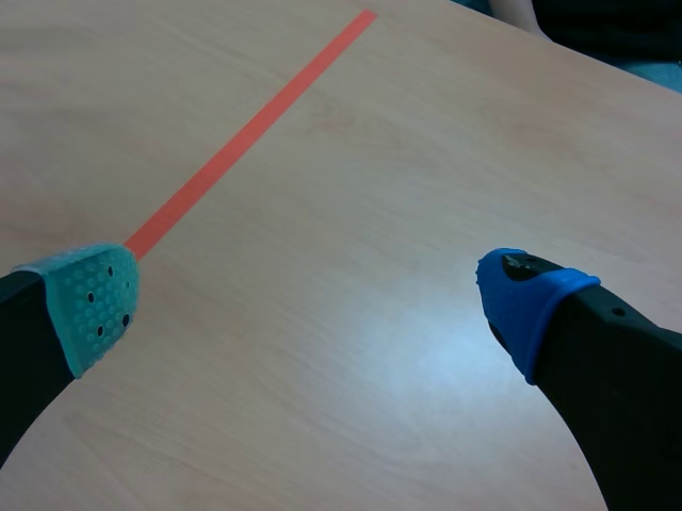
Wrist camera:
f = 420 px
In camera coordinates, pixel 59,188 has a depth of 0.35 m.
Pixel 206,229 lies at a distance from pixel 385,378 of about 0.18 m.
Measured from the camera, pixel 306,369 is 0.29 m away.
